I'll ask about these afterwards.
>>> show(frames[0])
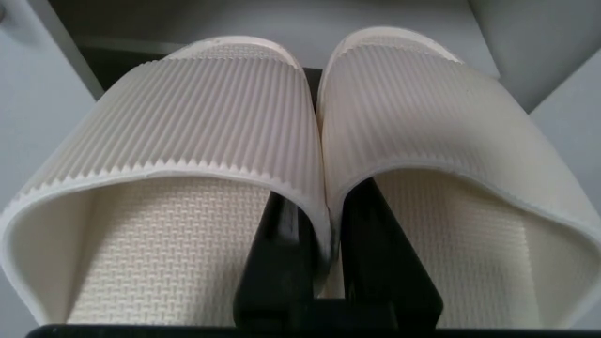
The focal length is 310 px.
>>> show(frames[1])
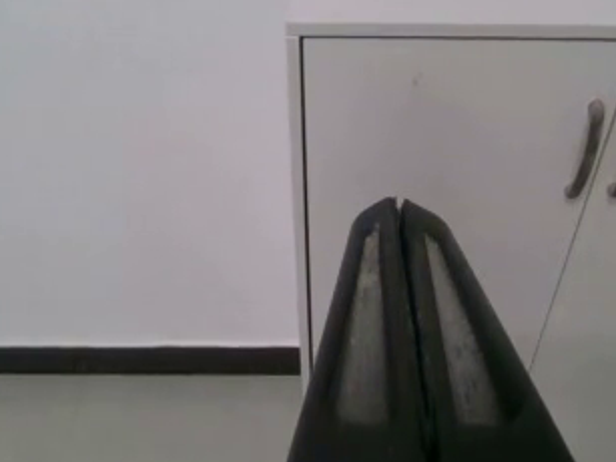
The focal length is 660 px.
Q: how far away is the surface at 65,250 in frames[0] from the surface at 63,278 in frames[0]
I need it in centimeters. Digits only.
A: 1.3
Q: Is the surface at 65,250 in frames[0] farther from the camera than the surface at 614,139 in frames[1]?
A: No
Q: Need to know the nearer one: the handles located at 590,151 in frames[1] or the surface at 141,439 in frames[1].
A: handles located at 590,151 in frames[1]
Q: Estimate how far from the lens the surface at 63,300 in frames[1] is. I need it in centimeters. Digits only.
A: 113.1
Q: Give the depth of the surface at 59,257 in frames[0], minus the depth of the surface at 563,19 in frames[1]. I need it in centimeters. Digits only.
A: -35.0
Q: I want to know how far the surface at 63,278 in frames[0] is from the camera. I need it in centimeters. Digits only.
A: 14.6
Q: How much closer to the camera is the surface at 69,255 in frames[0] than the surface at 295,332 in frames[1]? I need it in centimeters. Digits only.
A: 102.4
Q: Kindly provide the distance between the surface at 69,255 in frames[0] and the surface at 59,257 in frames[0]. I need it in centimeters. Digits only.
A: 0.5
